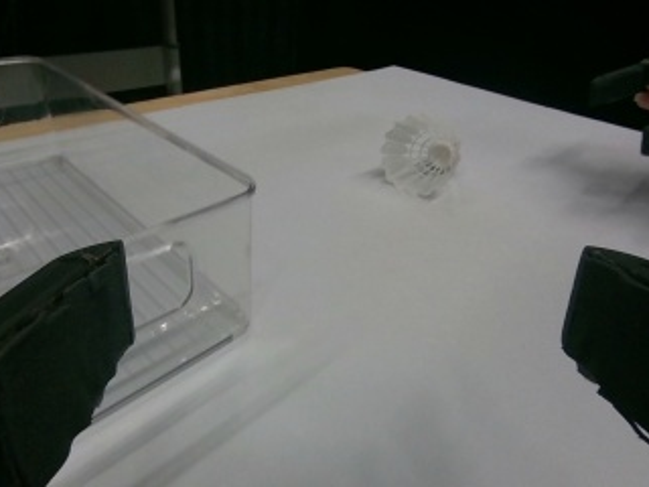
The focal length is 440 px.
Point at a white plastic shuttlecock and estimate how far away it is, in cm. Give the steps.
Pixel: (420, 147)
Edge pixels: (385, 136), (449, 175)
Size in the image = √((449 - 385)² + (175 - 136)²) = 75 px
True size ≈ 6.2 cm
Distance = focal length · true size / size in the image = 440 · 6.2 / 75 = 36.4 cm
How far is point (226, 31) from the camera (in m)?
1.78
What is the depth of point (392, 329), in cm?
22.7
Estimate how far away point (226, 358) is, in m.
0.20
